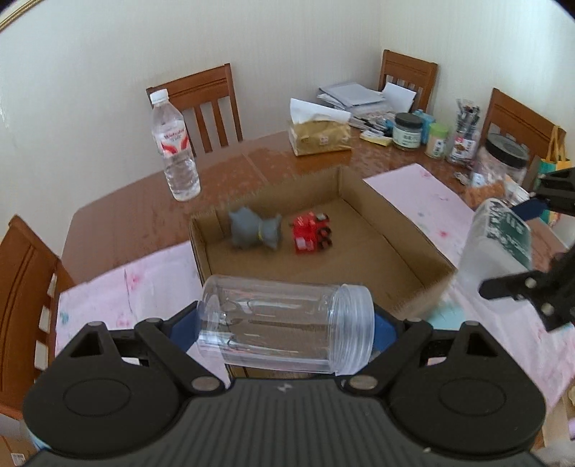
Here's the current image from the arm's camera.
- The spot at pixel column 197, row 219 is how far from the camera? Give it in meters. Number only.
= 0.356
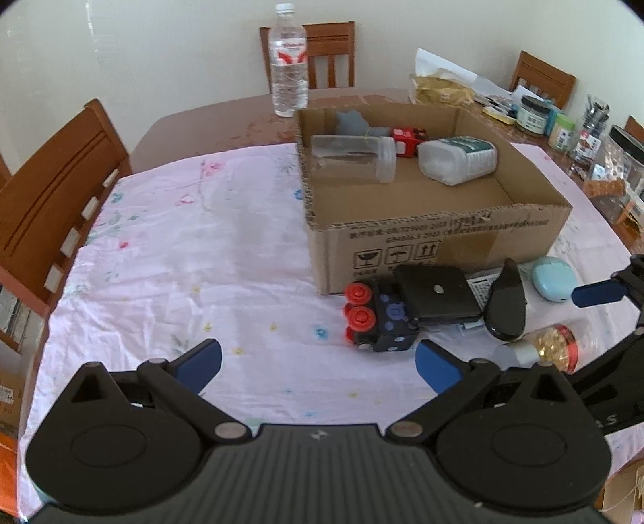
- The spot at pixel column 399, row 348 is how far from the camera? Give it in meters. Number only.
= 0.211
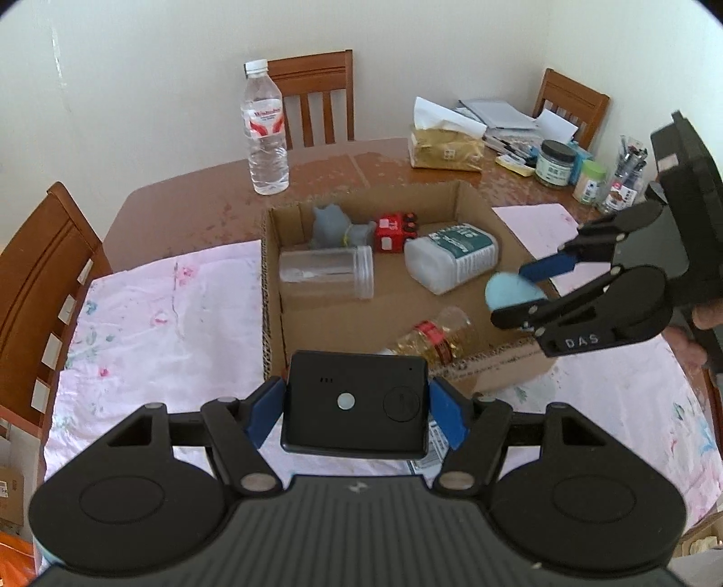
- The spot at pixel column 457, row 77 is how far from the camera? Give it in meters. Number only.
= 1.140
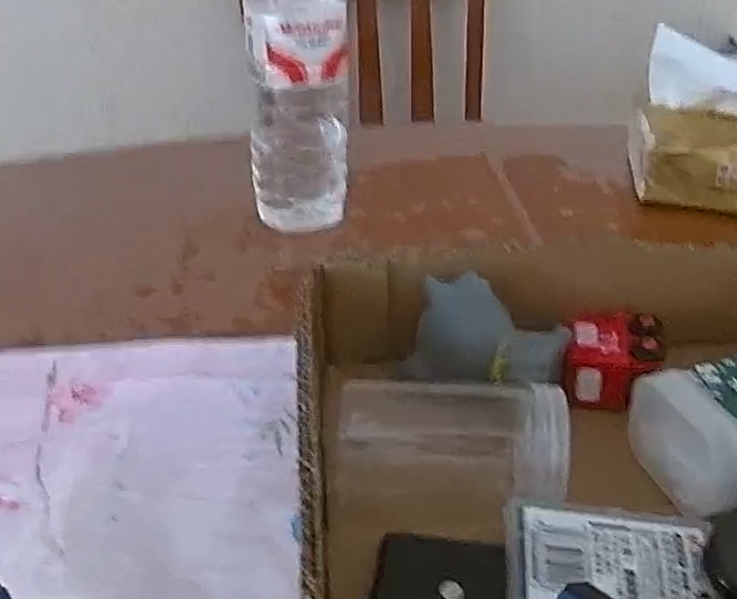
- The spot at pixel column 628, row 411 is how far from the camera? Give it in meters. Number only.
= 0.382
